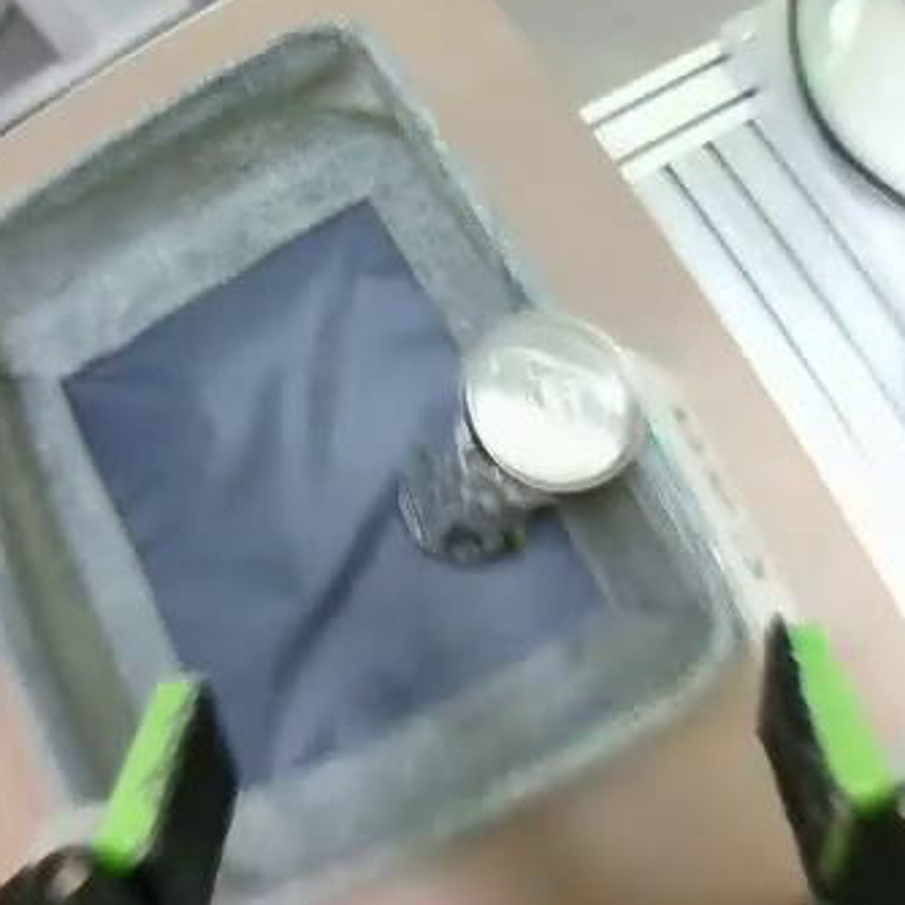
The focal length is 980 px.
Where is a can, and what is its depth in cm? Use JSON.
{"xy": [543, 429], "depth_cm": 26.1}
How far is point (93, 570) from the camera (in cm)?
39.0
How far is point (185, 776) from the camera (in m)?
0.120
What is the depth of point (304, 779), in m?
0.357
